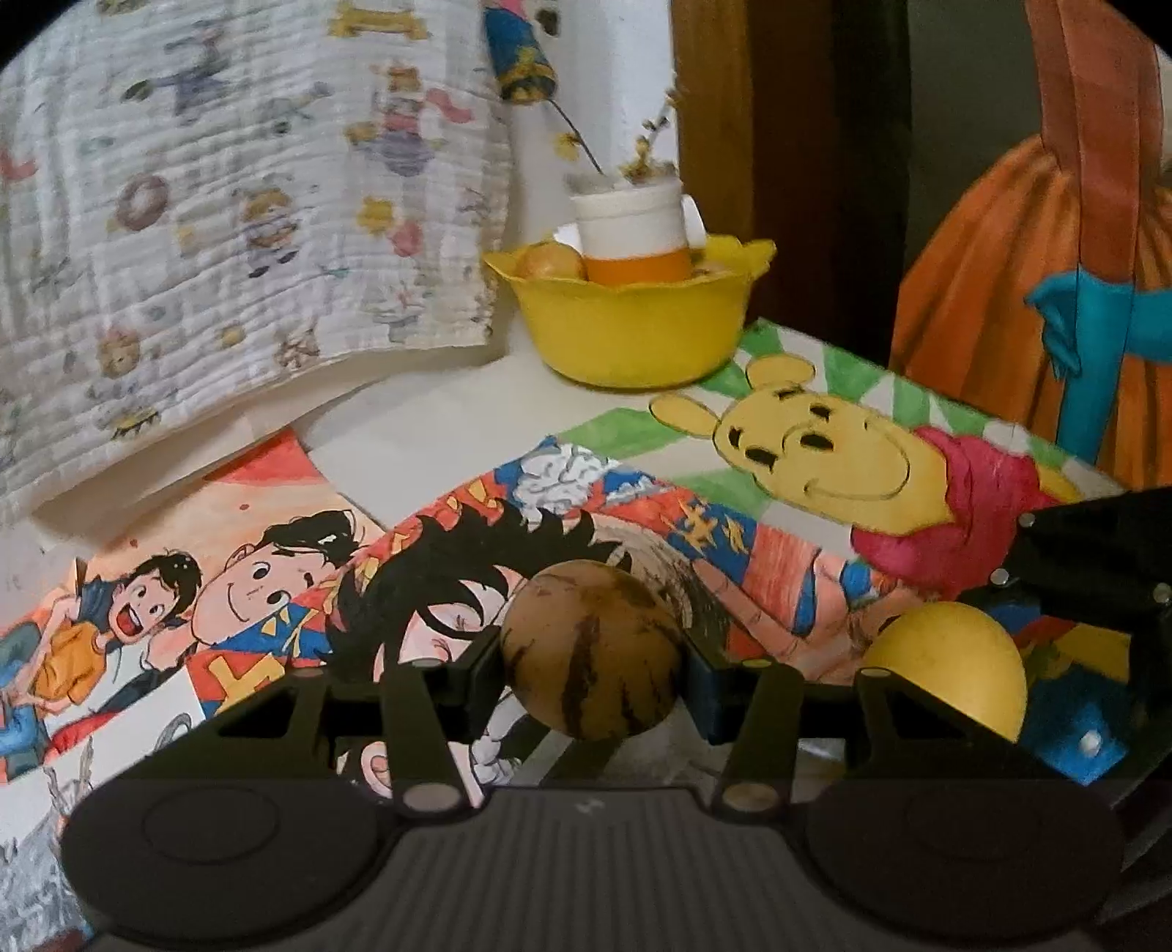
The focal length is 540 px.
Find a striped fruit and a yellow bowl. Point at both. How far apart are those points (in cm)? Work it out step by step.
Striped fruit: pixel (592, 646), depth ~ 13.1 cm
Yellow bowl: pixel (636, 335), depth ~ 35.4 cm
Offset across the image ~ 15.4 cm
Depth offset = 35.4 - 13.1 = 22.3 cm
Total distance = sqrt(offset across the image**2 + depth offset**2) = sqrt(15.4**2 + 22.3**2) = 27.1 cm
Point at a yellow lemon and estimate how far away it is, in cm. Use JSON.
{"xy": [950, 649], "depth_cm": 12.3}
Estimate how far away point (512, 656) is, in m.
0.14
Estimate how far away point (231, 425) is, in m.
0.31
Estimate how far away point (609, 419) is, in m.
0.38
